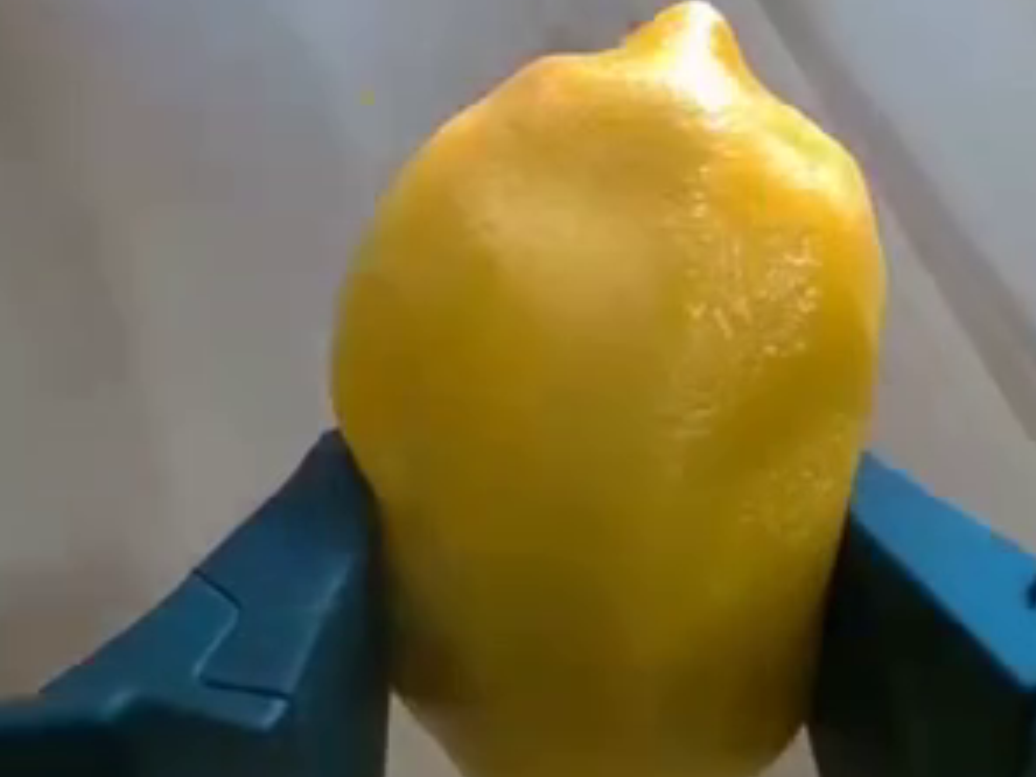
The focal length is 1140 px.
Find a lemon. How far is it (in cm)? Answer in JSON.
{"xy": [610, 477], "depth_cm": 7.9}
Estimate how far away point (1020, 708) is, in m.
0.065
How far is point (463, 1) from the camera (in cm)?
23.0
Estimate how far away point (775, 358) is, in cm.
8.0
